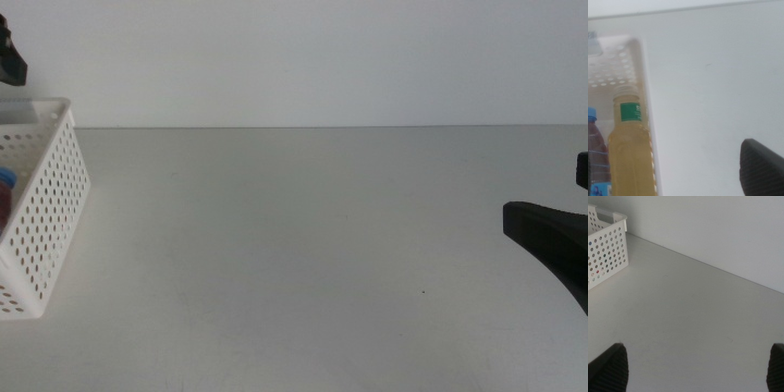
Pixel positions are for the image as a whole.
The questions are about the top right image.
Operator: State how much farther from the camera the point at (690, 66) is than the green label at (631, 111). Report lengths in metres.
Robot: 0.112
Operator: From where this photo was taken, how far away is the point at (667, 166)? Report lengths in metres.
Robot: 0.389
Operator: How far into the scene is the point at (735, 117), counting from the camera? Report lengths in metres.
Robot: 0.420
